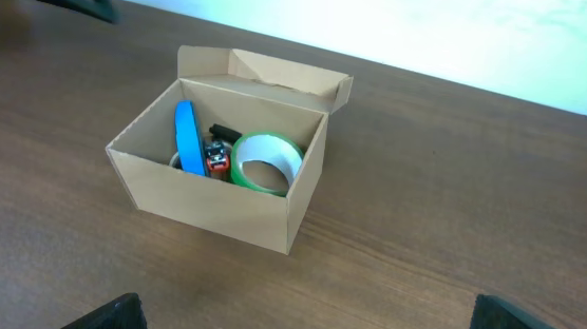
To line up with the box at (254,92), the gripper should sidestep left.
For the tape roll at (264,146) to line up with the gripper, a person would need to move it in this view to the right.
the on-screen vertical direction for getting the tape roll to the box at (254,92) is up
